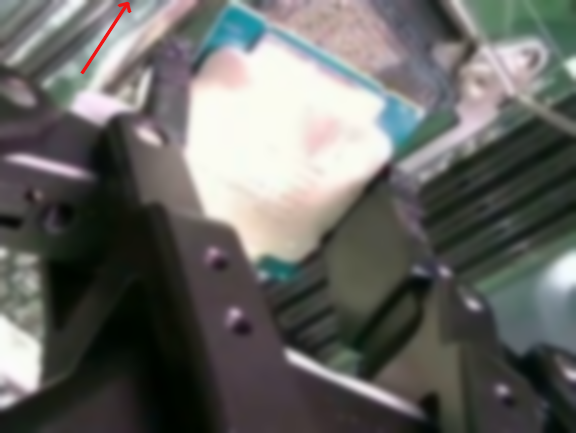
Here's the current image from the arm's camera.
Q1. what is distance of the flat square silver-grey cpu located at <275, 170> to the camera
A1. It's roughly 148mm from the lens.

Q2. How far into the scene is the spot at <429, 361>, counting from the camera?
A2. Around 108mm.

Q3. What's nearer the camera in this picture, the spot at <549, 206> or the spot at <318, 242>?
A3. The spot at <318, 242> is closest.

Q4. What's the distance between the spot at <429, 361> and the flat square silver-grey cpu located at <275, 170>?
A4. ~56mm

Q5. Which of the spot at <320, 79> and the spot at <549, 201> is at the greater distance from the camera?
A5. I'd go with the spot at <549, 201>.

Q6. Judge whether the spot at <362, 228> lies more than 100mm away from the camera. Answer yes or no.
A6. yes

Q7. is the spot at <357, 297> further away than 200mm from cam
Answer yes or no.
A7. no

